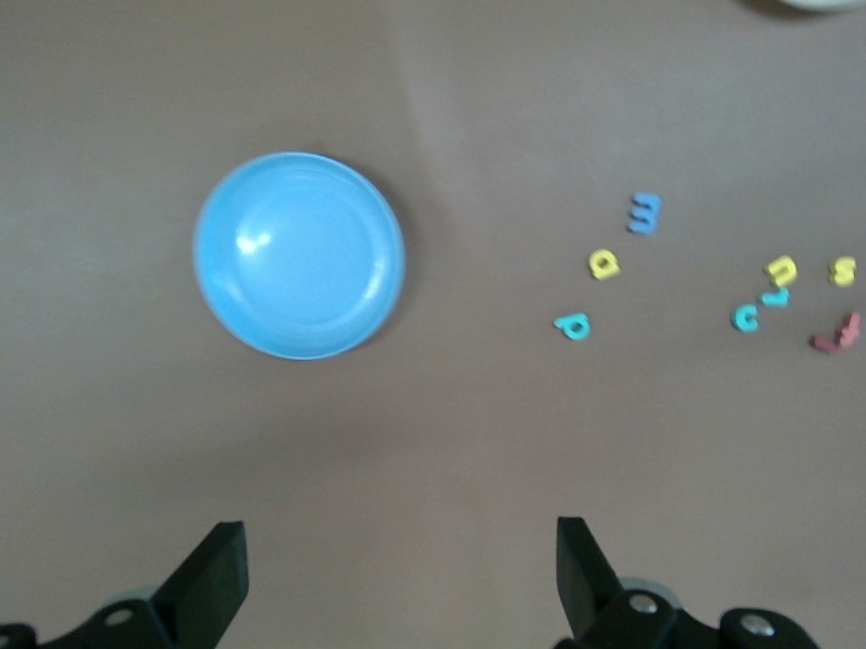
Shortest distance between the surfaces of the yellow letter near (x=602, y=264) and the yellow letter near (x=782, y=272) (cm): 14.7 cm
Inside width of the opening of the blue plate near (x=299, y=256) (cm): 18.8 cm
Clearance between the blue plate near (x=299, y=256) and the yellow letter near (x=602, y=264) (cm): 18.2 cm
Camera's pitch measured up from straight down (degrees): 10 degrees
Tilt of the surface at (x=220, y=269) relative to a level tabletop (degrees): 28 degrees
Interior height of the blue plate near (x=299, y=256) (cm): 1.9 cm
